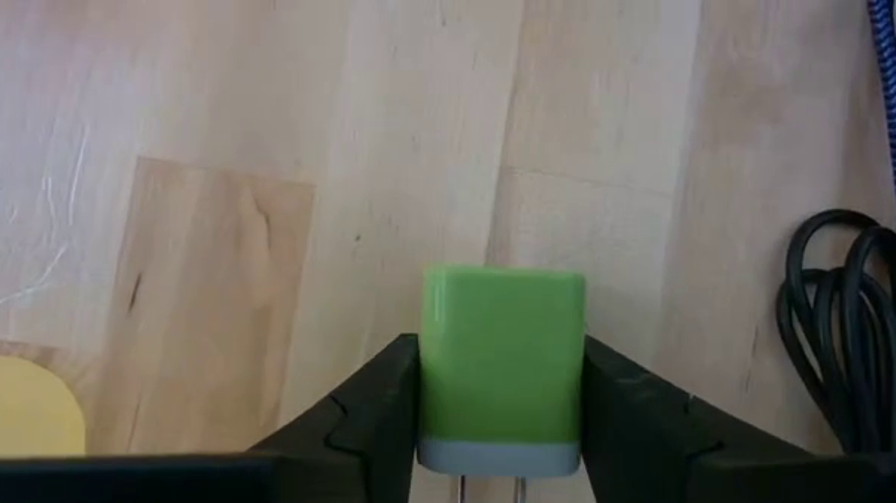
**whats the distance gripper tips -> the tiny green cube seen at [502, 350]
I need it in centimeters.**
I'd put it at 2.1 centimeters.

